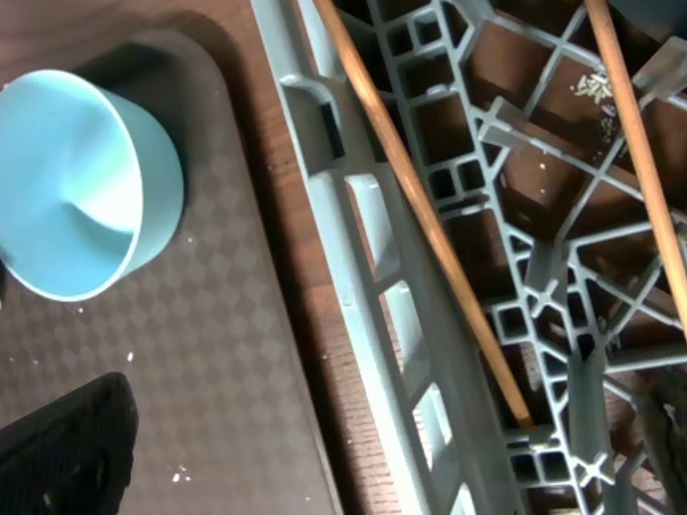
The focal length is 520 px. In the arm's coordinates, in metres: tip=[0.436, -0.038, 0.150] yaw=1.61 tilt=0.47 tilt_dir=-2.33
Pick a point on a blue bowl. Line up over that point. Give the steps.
Blue bowl: at (78, 177)
Where the gripper would land: (494, 271)
Gap right in the picture ≈ -0.254 m
Gap up in the picture ≈ 0.043 m
Picture right, in the arm's axes = (cos(yaw), sin(yaw)) = (cos(1.61), sin(1.61)) = (-0.039, 0.999)
Picture up, in the arm's axes = (-sin(yaw), cos(yaw)) = (-0.999, -0.039)
Move = gap right × picture right + gap up × picture up = -0.254 × (-0.039, 0.999) + 0.043 × (-0.999, -0.039) = (-0.033, -0.255) m
New position = tip + move = (0.436, -0.038) + (-0.033, -0.255) = (0.403, -0.293) m
Distance to move = √((-0.033)² + (-0.255)²) = 0.257 m
Already lined up (within 0.02 m)? 0.257 ≥ 0.02, so no
